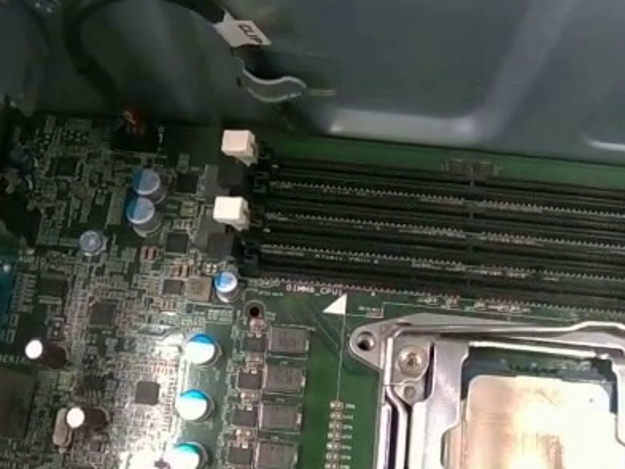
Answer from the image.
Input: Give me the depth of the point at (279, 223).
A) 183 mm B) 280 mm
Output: A
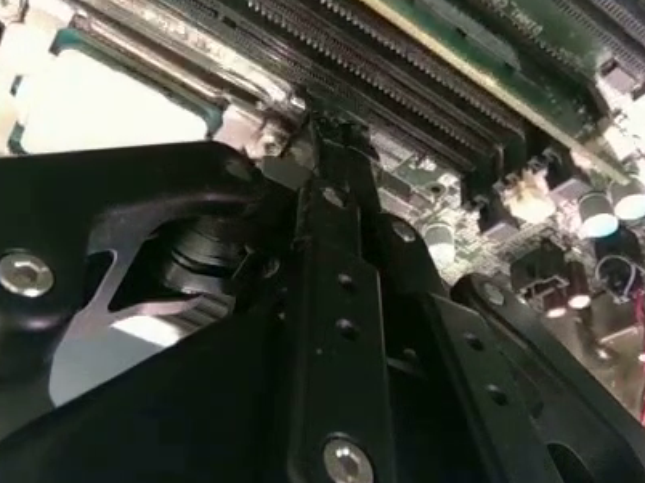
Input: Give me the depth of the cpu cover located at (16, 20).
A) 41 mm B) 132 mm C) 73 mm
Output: B
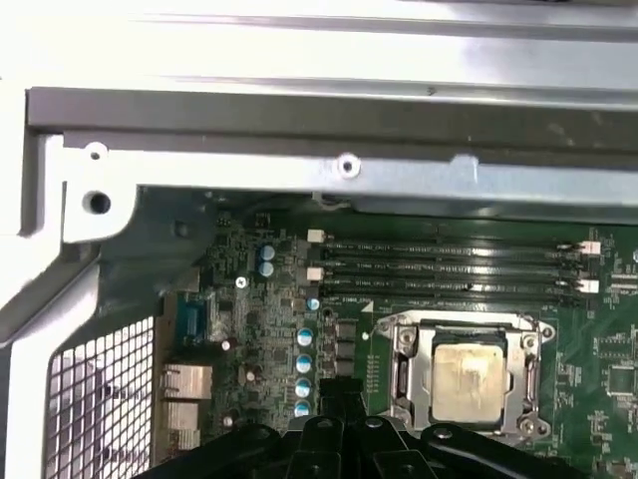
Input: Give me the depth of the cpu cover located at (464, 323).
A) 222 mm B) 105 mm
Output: A
